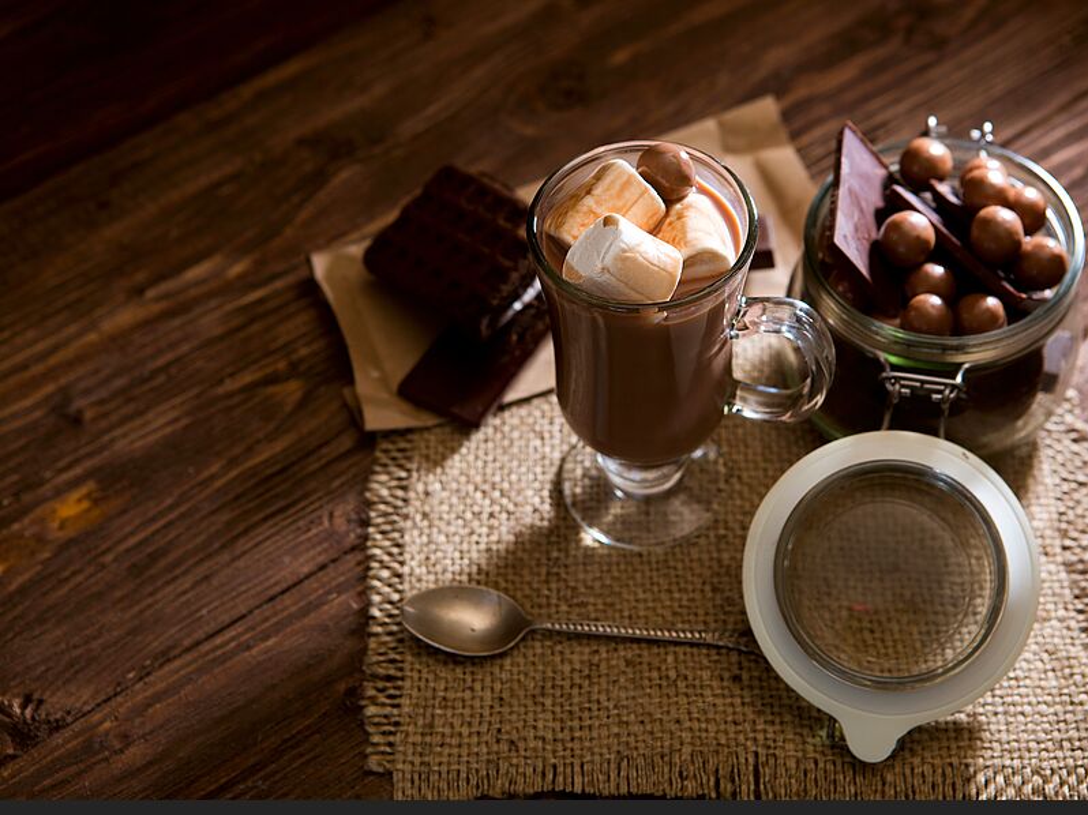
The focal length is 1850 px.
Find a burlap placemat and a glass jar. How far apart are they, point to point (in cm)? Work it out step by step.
Burlap placemat: pixel (681, 684), depth ≈ 65.6 cm
Glass jar: pixel (949, 367), depth ≈ 64.2 cm
Difference across the image ≈ 14.5 cm
Depth difference = 65.6 − 64.2 = 1.4 cm
Total distance = √(difference across the image² + depth difference²) = √(14.5² + 1.4²) = 14.6 cm
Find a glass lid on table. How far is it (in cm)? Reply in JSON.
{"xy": [889, 575], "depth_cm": 65.8}
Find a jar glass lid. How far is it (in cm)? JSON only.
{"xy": [889, 581], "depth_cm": 65.8}
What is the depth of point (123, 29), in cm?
78.1
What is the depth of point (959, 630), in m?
0.643
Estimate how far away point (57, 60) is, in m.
0.773
